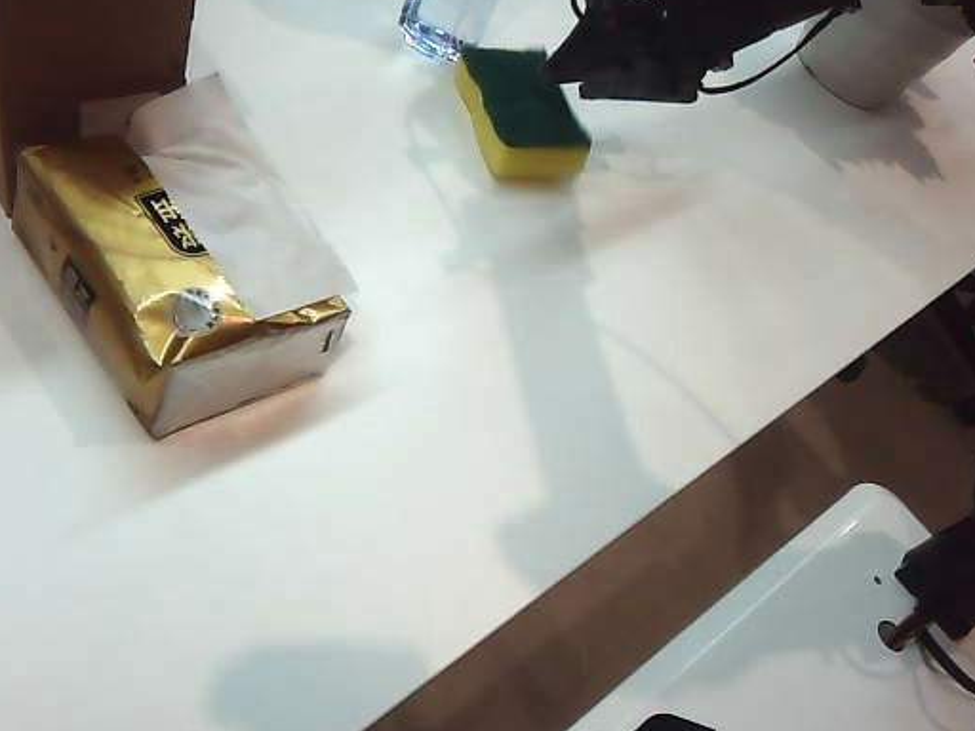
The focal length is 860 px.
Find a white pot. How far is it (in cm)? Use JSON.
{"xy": [888, 44], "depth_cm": 83.3}
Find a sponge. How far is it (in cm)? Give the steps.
Location: (520, 115)
Edge pixels: (486, 48), (553, 183)
Span in pixels = √((553 - 486)² + (183 - 48)²) = 151 px
Real span ≈ 11.0 cm
Distance = focal length × real span / span in pixels = 860 × 11.0 / 151 = 62.6 cm
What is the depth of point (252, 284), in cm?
40.4
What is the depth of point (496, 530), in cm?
46.2
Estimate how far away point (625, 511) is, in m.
0.504
